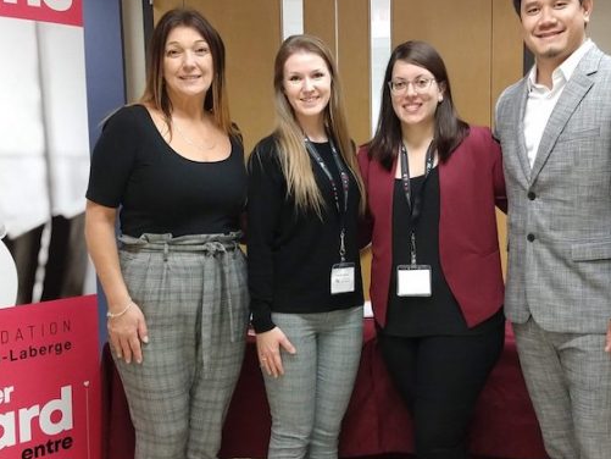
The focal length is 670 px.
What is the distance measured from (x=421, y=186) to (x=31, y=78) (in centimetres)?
117

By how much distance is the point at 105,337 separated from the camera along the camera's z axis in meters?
2.68

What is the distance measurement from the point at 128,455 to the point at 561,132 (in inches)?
59.2

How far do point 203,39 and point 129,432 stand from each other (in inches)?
46.5

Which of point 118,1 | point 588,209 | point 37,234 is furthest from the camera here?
point 118,1

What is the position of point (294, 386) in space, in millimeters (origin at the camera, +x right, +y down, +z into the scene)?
(-29, 398, 1723)

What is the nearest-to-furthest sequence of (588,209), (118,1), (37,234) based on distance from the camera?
(588,209), (37,234), (118,1)

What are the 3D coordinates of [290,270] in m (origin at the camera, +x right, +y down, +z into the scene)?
(-0.04, 0.10, 1.71)

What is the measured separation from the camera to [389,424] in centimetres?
205

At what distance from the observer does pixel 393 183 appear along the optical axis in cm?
177

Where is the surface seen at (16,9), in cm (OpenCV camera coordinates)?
(-83, -63, 188)

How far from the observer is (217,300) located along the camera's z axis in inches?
66.3

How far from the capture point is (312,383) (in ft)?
5.75

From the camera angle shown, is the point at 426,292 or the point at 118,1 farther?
the point at 118,1

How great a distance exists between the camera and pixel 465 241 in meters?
1.72

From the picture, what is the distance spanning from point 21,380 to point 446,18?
2472 millimetres

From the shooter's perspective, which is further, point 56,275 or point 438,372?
point 56,275

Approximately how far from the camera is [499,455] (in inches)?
81.6

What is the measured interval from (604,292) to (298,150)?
77 centimetres

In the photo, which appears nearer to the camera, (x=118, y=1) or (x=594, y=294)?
(x=594, y=294)

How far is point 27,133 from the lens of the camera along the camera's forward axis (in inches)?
76.2

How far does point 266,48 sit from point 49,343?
1.85 metres

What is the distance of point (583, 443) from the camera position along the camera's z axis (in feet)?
5.23
